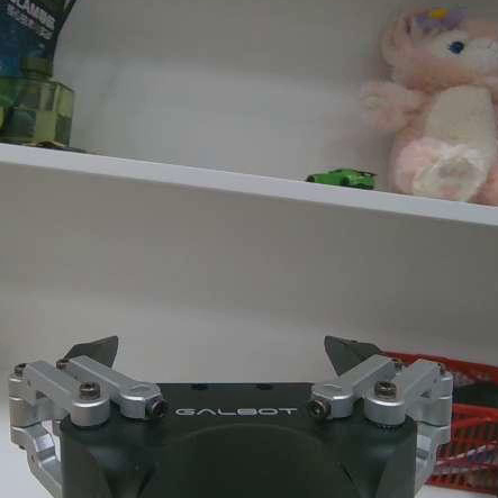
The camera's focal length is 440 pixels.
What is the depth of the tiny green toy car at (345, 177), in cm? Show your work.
True size ≈ 7.1 cm
Edges: (313, 173), (375, 181)
Apparent size = √((375 - 313)² + (181 - 173)²) = 63 px
Depth = focal length × true size / apparent size = 440 × 7.1 / 63 = 49.6 cm
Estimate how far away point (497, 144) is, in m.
0.542
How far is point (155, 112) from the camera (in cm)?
67.0
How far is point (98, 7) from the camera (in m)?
0.655
